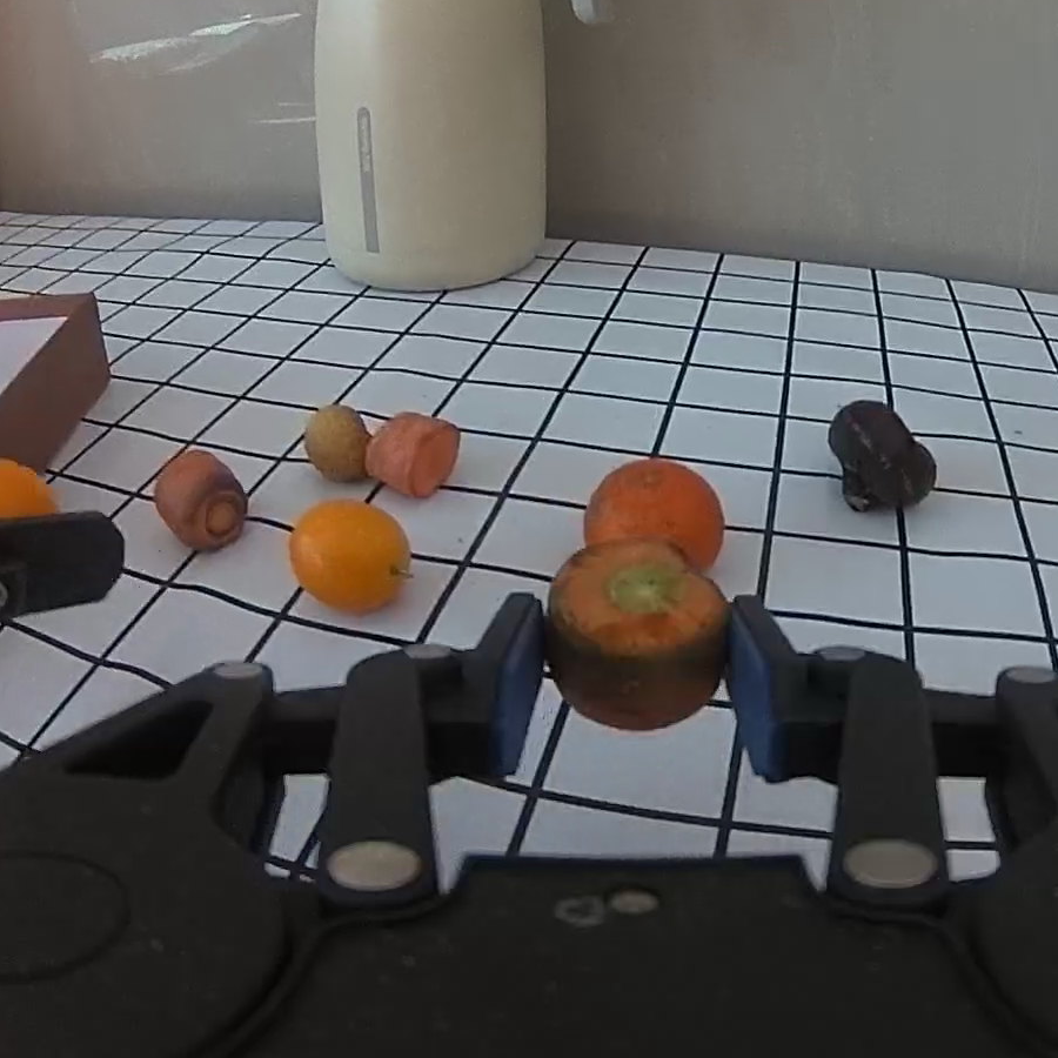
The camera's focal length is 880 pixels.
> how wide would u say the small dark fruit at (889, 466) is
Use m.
Roughly 0.028 meters.
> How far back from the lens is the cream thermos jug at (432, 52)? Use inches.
Roughly 16.1 inches.
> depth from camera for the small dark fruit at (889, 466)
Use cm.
Roughly 28.4 centimeters.
